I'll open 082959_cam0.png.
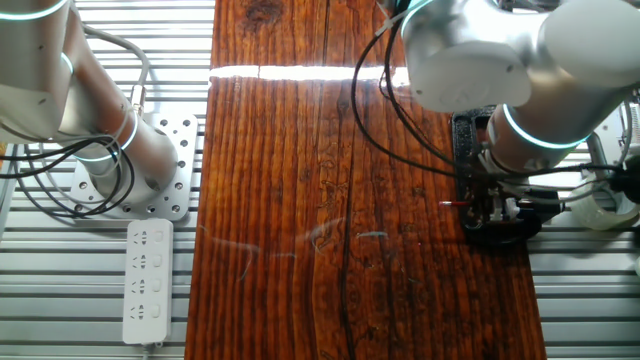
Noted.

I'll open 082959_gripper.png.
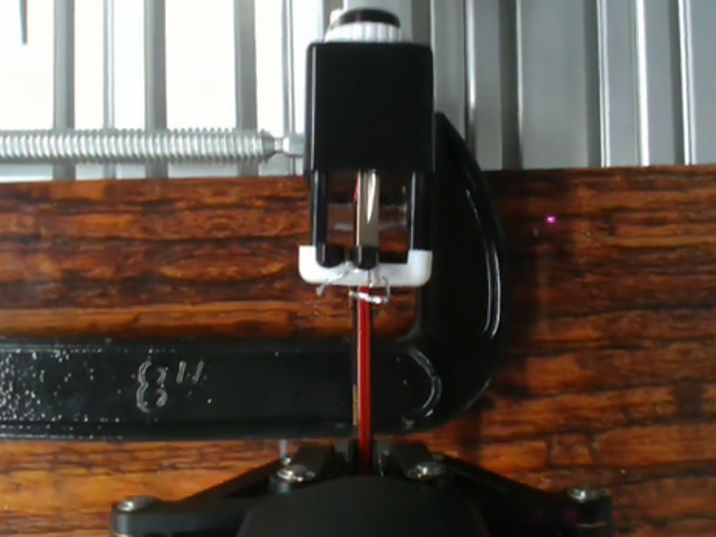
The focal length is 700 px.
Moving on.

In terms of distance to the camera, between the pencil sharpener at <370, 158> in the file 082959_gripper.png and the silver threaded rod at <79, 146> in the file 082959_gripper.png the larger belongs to the silver threaded rod.
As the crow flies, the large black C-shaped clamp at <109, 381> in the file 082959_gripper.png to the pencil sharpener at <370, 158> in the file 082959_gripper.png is 15.1 centimeters.
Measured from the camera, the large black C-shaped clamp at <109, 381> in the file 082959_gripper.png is 29.7 centimeters away.
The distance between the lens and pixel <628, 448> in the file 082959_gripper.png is 31.3 centimeters.
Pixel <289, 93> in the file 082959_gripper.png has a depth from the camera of 31.6 centimeters.
